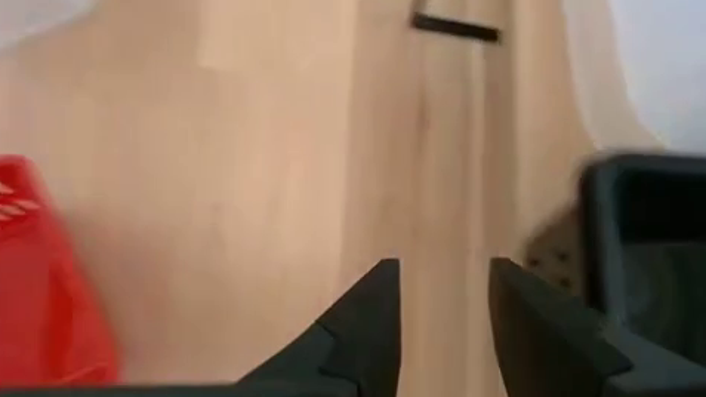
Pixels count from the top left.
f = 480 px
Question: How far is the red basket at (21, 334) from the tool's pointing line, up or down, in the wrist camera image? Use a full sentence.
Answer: Measured in the wrist cam image, the red basket at (21, 334)'s vertical distance from the end effector's aim line is 8.8 cm down.

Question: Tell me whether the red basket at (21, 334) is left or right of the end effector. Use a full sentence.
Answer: To center on the red basket at (21, 334), the arm must translate left.

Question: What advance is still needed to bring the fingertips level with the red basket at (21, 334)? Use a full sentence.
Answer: Projected onto the approach axis, the distance from the fingertips to the red basket at (21, 334) comes to 10.7 cm.

